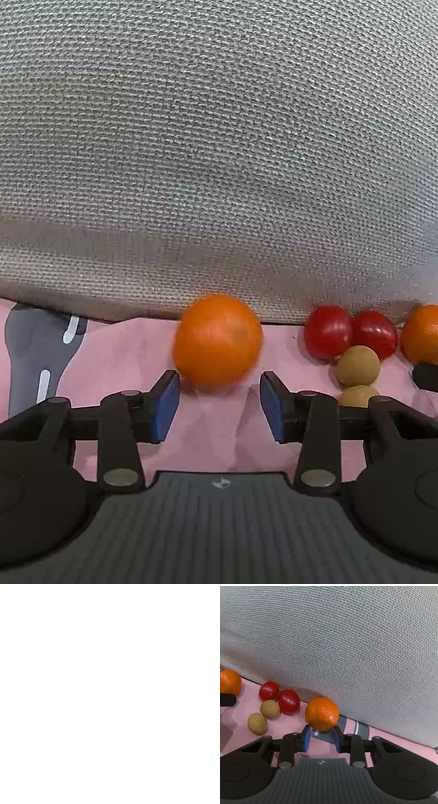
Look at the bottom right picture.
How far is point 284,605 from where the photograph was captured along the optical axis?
0.087 meters

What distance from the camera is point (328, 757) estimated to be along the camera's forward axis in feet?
0.470

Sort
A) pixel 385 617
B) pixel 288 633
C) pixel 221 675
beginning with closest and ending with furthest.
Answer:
1. pixel 385 617
2. pixel 288 633
3. pixel 221 675

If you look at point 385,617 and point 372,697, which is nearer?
point 385,617

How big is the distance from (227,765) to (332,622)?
12.4 centimetres

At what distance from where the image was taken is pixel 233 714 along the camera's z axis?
0.141 metres

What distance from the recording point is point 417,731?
15.8cm

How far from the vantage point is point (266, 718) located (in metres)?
0.150

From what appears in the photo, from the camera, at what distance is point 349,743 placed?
3.72 inches

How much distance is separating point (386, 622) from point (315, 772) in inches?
4.43

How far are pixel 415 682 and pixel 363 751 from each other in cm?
9.3

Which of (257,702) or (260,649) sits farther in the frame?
(257,702)

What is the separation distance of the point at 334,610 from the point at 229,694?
0.521 feet

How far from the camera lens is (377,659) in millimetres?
105

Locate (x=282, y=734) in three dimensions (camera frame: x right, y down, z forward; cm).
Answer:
(-5.8, 4.9, 14.5)

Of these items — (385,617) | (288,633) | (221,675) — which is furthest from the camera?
(221,675)

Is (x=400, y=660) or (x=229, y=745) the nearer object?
(x=400, y=660)

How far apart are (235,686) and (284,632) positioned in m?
0.106

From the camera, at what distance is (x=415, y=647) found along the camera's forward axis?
0.282ft

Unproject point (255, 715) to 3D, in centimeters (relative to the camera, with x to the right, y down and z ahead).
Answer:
(-8.7, 2.4, 13.0)

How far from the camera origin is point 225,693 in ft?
0.398

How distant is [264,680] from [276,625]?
0.089m

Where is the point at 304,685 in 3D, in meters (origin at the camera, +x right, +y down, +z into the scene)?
(-0.030, -0.011, 0.151)
